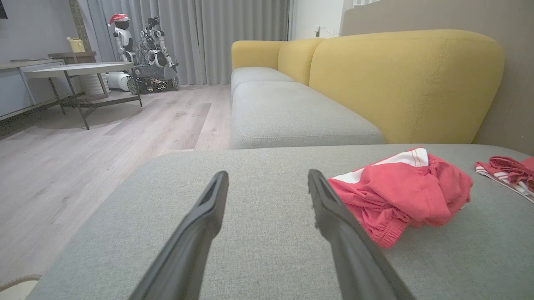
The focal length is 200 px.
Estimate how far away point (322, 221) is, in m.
0.082
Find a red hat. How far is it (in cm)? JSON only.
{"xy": [119, 17], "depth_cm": 275.8}
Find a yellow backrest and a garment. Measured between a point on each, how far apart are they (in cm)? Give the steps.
Yellow backrest: pixel (416, 78), depth ≈ 65.7 cm
Garment: pixel (406, 191), depth ≈ 24.2 cm
Gap in the image plane ≈ 44.4 cm
Depth gap = 65.7 - 24.2 = 41.5 cm
Distance = √(gap in the image plane² + depth gap²) = √(44.4² + 41.5²) = 60.8 cm
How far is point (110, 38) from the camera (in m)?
3.083
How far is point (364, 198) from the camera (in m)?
0.268
